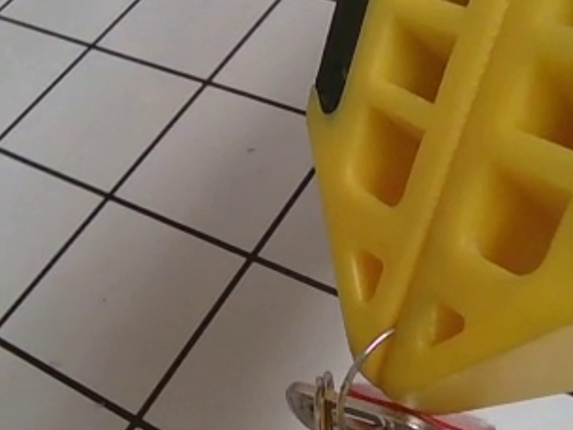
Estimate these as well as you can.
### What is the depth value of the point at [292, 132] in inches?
17.1 inches

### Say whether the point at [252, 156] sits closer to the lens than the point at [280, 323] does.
no

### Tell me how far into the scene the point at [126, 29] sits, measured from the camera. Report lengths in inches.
20.6 inches

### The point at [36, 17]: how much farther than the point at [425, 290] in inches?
18.3 inches

